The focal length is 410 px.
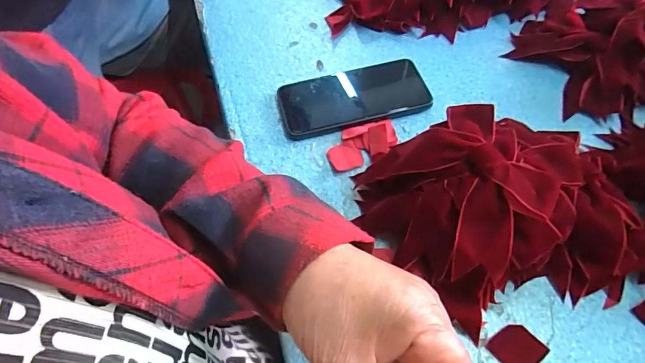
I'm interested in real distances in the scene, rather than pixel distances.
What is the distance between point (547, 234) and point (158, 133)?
28.9cm

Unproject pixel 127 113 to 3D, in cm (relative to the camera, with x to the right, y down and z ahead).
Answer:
(-13.2, -4.6, 27.7)

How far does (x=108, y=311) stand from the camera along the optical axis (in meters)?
0.167

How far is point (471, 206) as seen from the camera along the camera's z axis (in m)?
0.312

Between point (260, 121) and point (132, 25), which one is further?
point (132, 25)

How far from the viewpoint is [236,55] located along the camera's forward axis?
51.6 cm

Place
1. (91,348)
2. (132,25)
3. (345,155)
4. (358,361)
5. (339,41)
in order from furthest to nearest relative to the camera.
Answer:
(132,25)
(339,41)
(345,155)
(358,361)
(91,348)

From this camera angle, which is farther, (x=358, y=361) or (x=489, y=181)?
(x=489, y=181)

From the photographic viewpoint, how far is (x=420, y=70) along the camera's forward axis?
48.0 cm

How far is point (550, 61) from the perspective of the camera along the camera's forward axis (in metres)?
0.473

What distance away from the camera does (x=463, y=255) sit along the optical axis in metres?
0.300

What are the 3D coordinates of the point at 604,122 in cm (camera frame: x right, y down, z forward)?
(29.9, -6.3, 43.4)

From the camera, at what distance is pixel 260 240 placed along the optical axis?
22.2 cm

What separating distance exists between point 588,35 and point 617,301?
292 mm

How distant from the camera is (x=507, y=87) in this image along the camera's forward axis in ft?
1.540

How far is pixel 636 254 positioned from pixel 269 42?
44.4 centimetres

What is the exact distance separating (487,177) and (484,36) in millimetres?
280

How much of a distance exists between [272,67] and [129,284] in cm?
38.1

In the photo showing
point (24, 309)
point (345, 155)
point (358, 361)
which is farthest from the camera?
point (345, 155)

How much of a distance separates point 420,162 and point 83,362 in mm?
262

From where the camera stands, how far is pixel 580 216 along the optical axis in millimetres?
323

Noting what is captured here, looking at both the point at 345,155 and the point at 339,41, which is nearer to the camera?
the point at 345,155

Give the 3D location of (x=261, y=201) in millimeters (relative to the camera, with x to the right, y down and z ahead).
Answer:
(-35, 12, 234)
